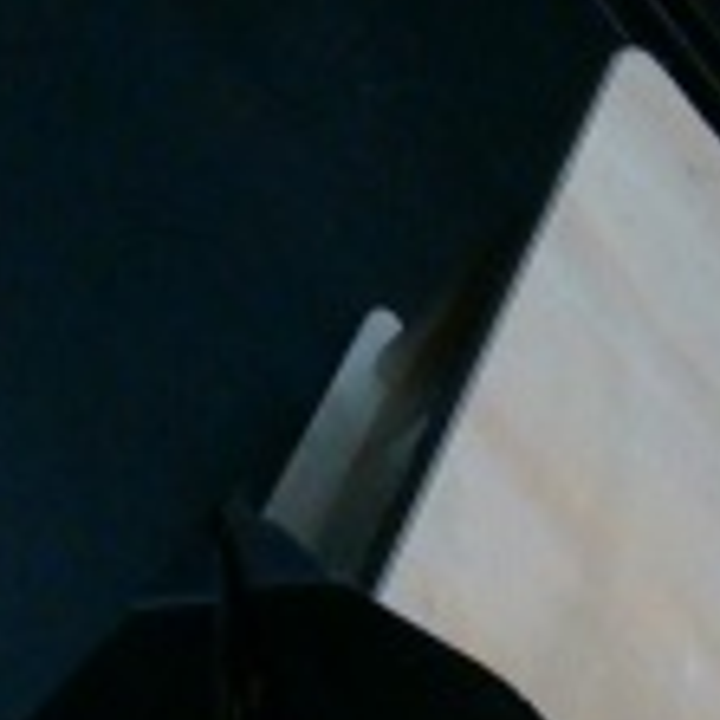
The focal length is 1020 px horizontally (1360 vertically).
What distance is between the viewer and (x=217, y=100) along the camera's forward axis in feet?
1.07

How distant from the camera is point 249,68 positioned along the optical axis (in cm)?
33.6

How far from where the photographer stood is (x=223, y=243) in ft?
1.02

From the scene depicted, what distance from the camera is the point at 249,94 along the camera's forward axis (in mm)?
333
